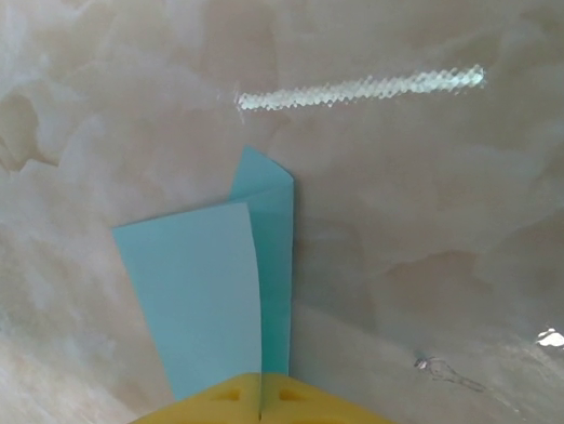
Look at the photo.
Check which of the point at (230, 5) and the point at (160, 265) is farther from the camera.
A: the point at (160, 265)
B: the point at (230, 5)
A
